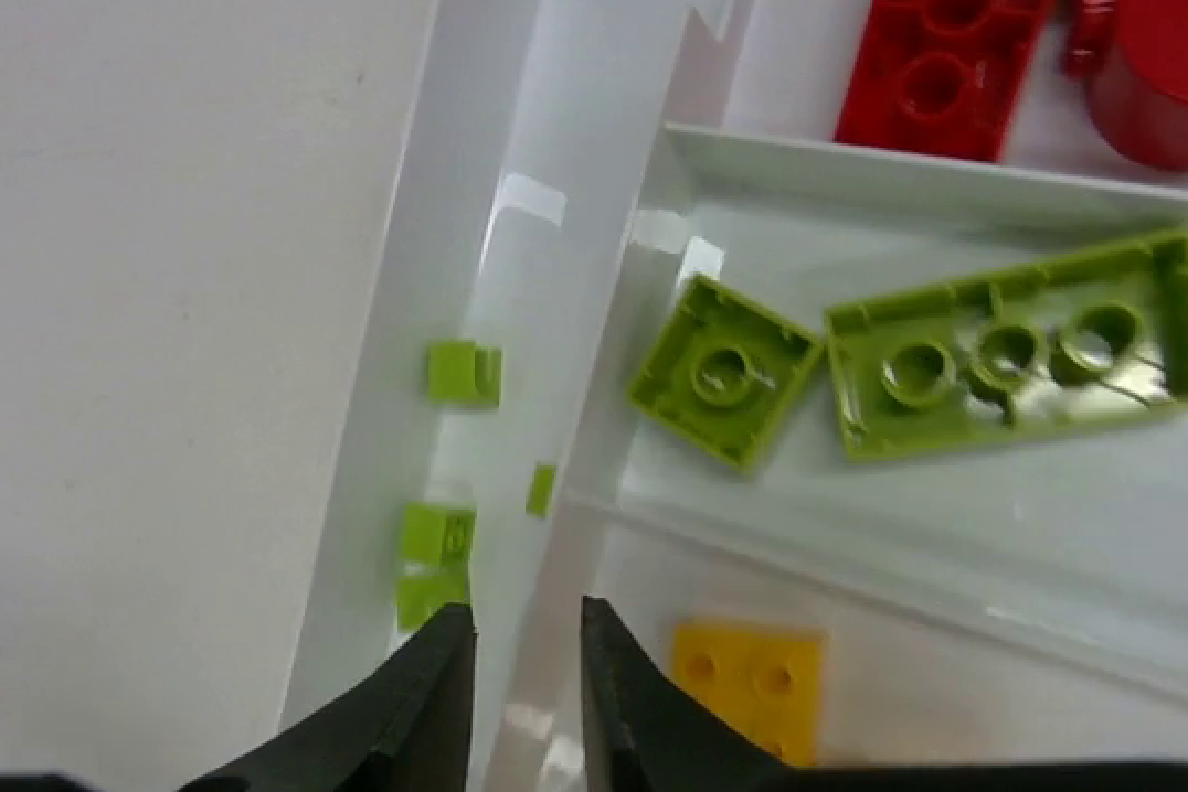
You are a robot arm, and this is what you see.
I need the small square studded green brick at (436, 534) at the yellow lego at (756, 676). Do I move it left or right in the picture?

right

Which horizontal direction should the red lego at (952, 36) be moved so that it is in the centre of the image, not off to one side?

left

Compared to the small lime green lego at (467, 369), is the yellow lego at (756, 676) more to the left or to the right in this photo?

right

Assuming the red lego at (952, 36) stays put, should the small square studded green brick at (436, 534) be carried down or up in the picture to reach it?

up

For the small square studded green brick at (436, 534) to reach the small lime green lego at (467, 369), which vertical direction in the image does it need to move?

up

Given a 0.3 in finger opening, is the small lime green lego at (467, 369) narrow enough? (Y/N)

N.

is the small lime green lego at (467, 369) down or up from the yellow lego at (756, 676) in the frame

up

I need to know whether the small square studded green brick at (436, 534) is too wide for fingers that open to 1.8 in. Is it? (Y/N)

N.

